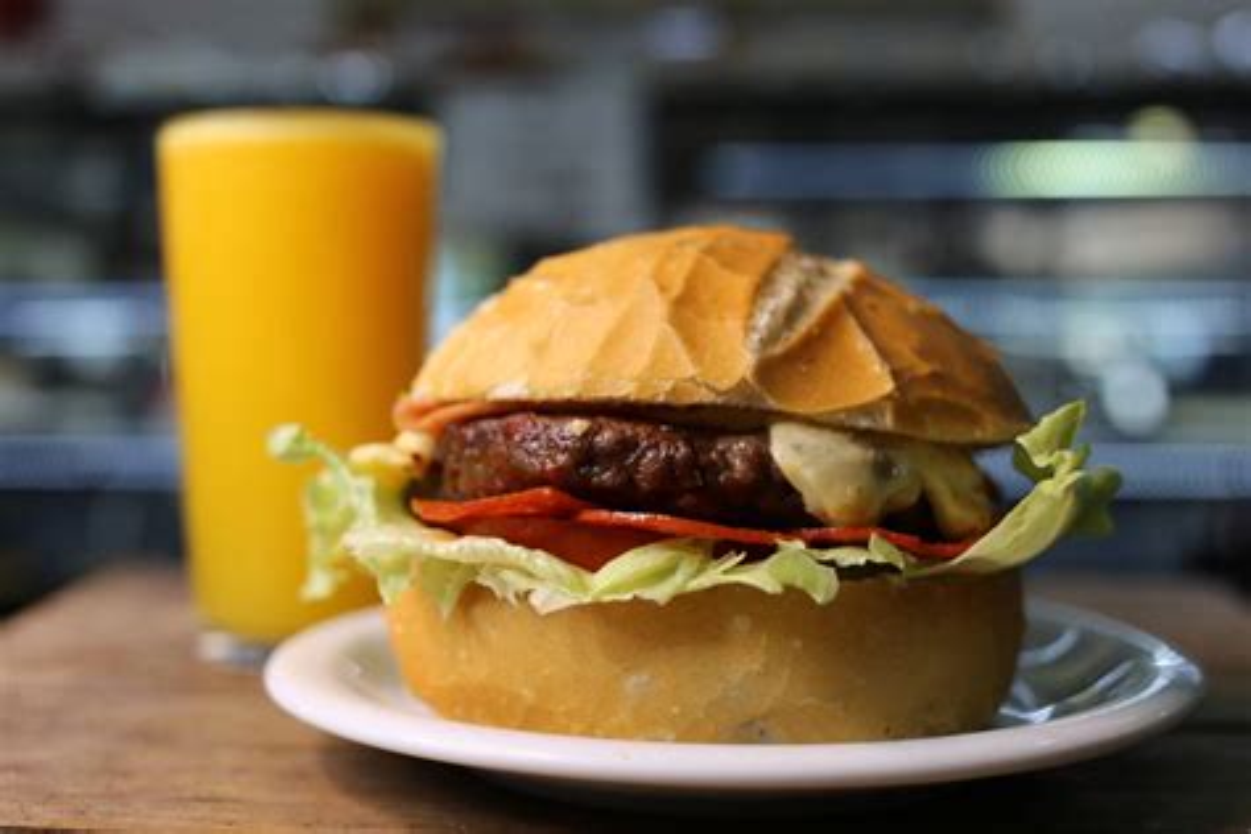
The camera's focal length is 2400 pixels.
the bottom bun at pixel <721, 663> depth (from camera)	16.7 in.
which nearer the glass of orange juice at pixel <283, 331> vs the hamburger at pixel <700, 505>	The hamburger.
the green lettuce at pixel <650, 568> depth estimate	16.6 in.
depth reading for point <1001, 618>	17.8 in.
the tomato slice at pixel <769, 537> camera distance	16.8 in.
